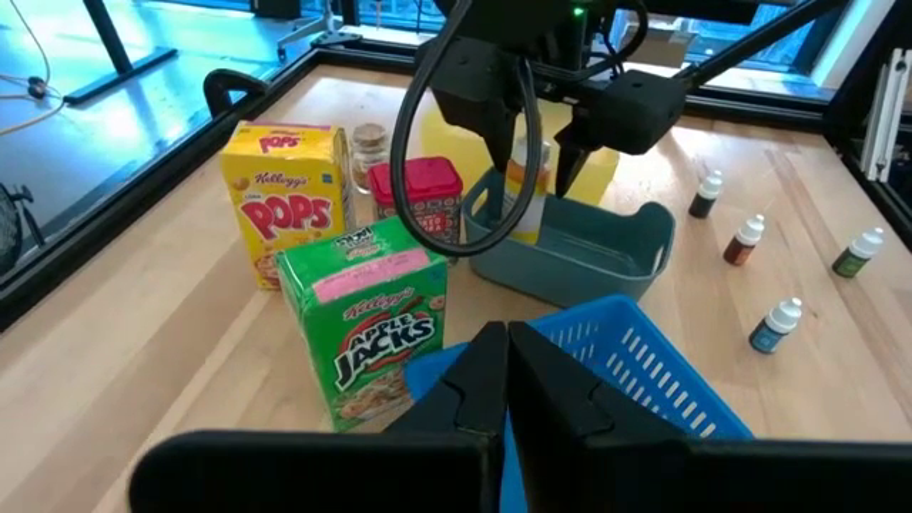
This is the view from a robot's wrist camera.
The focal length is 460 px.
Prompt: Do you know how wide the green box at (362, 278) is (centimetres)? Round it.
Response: 7 cm

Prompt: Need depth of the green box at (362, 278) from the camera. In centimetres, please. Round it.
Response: 21 cm

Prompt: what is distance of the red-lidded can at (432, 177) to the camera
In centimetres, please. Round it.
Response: 34 cm

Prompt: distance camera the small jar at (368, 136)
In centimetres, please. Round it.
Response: 43 cm

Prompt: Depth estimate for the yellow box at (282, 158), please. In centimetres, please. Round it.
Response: 28 cm

